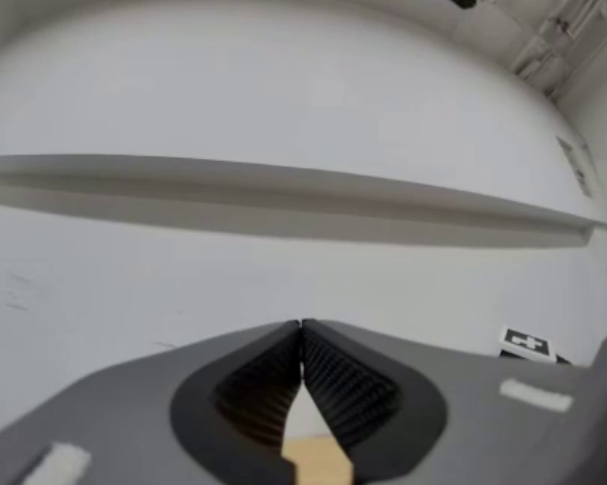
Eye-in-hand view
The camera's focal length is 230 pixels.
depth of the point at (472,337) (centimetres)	72.7
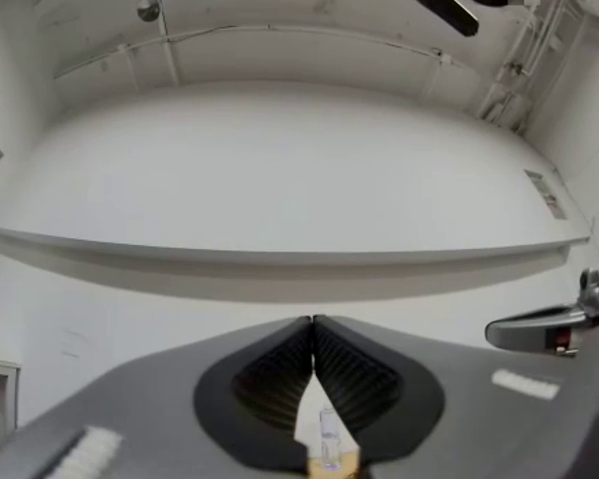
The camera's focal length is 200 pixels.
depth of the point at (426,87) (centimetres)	136.8
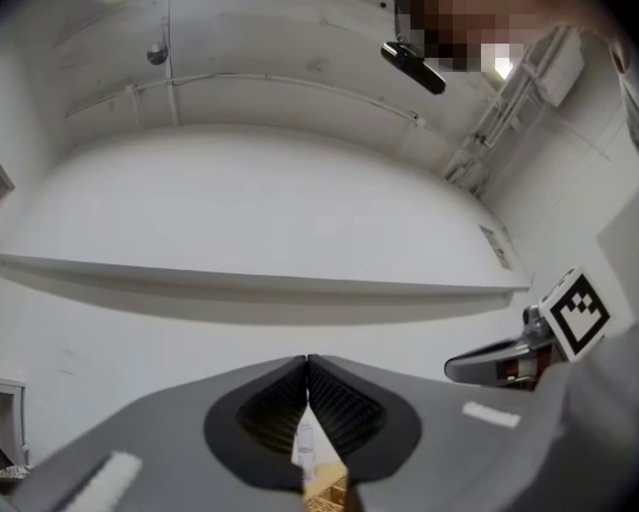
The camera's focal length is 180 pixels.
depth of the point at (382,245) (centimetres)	90.0
